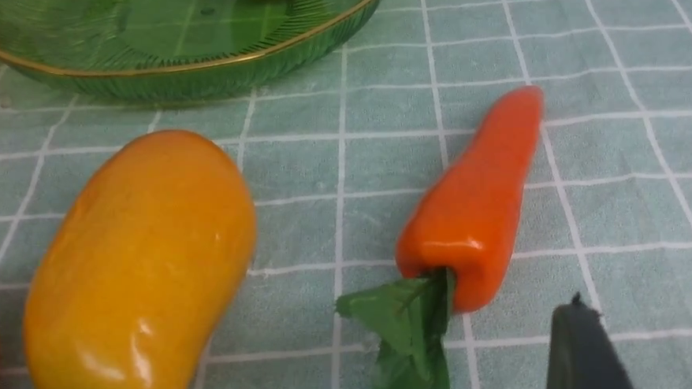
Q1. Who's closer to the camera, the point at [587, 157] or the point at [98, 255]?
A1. the point at [98, 255]

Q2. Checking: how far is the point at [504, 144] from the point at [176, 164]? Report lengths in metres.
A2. 0.131 m

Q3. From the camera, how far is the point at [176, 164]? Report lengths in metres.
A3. 0.262 m

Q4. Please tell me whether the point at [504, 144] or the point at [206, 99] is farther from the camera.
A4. the point at [206, 99]

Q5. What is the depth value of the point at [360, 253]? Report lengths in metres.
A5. 0.295 m

